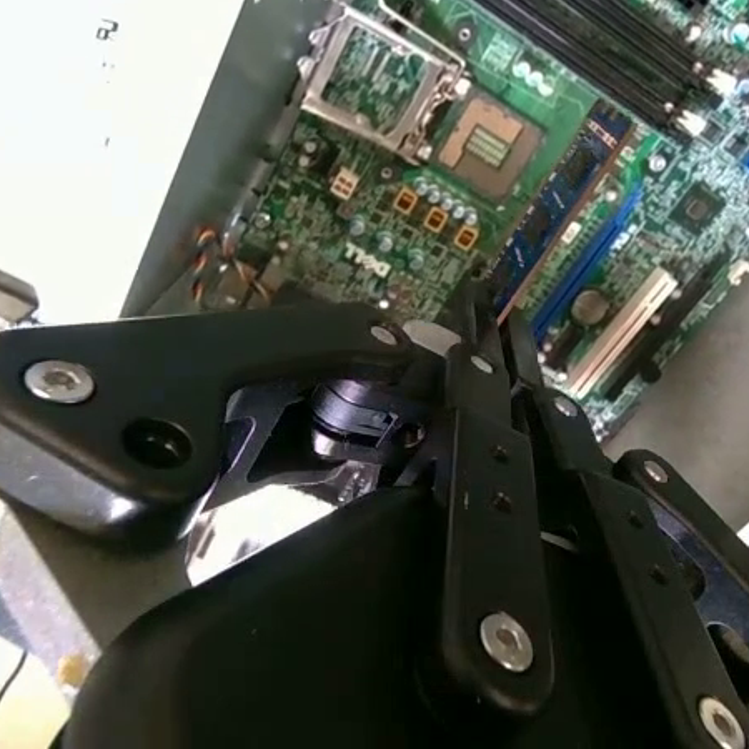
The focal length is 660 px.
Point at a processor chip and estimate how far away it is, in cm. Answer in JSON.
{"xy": [493, 142], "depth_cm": 32.5}
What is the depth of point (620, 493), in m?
0.095
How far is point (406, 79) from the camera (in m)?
0.311
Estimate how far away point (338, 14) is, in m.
0.280
